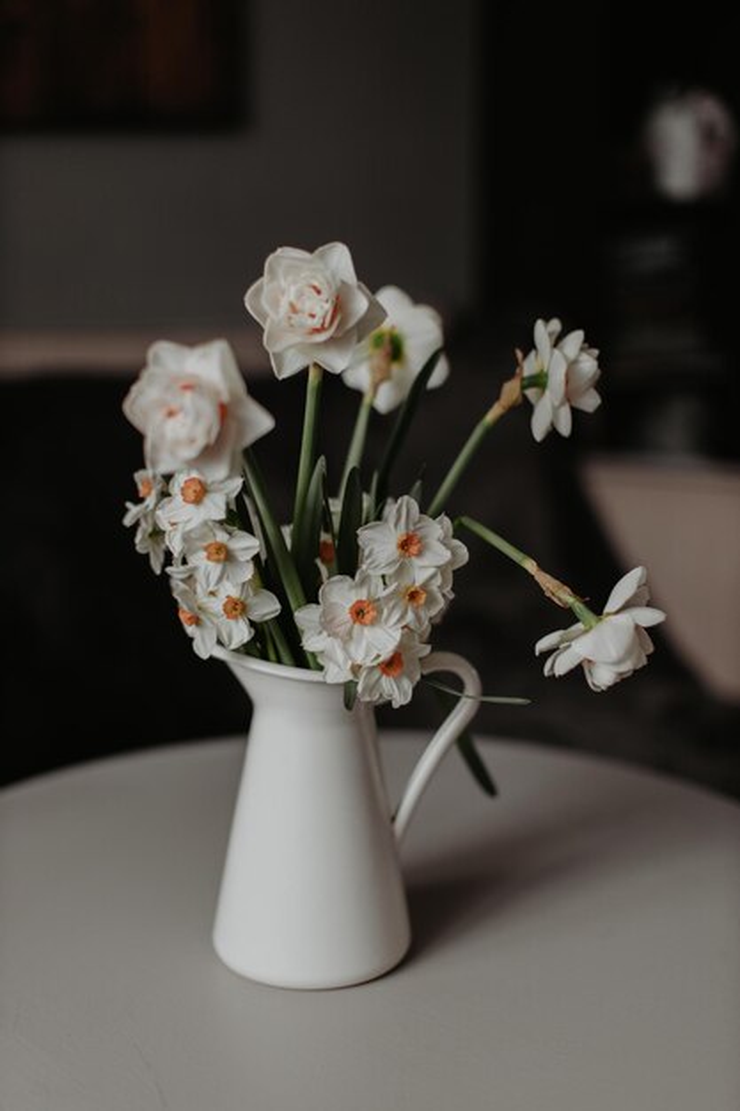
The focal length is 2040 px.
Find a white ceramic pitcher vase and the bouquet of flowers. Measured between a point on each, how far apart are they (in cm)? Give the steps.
White ceramic pitcher vase: pixel (320, 831), depth ~ 126.1 cm
Bouquet of flowers: pixel (348, 520), depth ~ 123.5 cm
Gap in the image plane ~ 19.2 cm
Depth gap = 126.1 - 123.5 = 2.6 cm
Total distance = sqrt(gap in the image plane**2 + depth gap**2) = sqrt(19.2**2 + 2.6**2) = 19.4 cm
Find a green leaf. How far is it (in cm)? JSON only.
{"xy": [277, 552], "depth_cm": 122.4}
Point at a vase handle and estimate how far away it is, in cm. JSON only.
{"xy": [440, 733], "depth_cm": 131.2}
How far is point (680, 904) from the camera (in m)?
1.425
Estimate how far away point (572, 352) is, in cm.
123.4
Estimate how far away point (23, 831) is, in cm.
154.3
